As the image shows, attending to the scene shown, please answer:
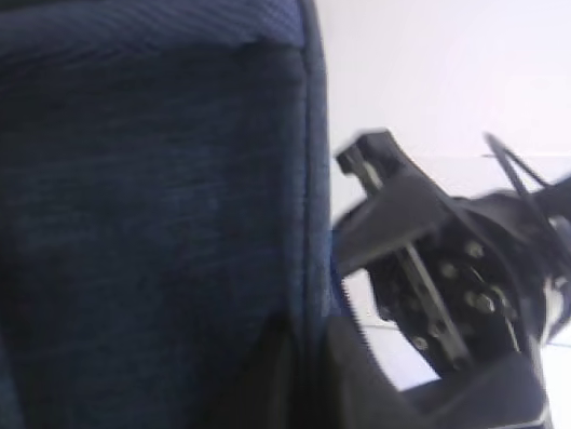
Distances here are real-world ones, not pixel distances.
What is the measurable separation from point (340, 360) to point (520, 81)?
67.0cm

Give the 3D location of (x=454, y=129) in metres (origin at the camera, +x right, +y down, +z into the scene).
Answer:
(0.227, -0.114, 0.709)

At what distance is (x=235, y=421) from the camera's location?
7.8 cm

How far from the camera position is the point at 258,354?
0.100m

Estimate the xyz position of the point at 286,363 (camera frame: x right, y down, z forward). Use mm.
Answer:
(0, 26, 94)

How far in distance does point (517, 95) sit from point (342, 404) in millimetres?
681

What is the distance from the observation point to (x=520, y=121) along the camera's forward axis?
2.216ft

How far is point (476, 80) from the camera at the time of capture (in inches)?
27.15

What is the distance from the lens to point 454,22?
690mm

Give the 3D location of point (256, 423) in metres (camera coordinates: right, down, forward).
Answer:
(-0.004, 0.030, 0.077)

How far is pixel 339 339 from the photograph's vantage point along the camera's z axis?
103 mm

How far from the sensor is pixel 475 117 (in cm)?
69.6

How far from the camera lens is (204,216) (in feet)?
0.385

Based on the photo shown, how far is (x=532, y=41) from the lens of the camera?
0.657 metres
